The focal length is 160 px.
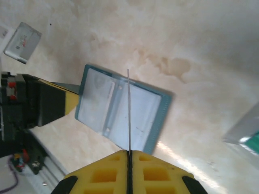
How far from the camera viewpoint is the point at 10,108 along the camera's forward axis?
16.9 centimetres

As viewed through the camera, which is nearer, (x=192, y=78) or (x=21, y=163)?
(x=192, y=78)

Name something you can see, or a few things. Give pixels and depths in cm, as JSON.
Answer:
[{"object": "holder", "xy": [121, 110], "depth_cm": 23.8}]

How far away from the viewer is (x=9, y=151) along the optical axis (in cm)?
36.0

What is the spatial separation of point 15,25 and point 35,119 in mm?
309

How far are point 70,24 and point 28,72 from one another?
0.549 ft

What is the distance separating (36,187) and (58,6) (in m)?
0.419

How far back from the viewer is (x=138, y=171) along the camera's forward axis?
0.067m

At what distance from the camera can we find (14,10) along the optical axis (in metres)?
0.377

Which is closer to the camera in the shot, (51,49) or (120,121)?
(120,121)

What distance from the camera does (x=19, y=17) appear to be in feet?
1.211

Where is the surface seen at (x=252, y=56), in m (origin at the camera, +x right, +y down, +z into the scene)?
(0.128, -0.044, 0.163)

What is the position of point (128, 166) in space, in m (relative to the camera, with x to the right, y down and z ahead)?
(0.000, 0.031, 0.071)

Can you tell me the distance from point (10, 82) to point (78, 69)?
12.5 centimetres

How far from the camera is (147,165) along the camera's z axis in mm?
72

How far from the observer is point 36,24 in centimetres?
33.8

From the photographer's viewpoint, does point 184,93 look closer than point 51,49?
Yes

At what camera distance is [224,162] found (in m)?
0.184
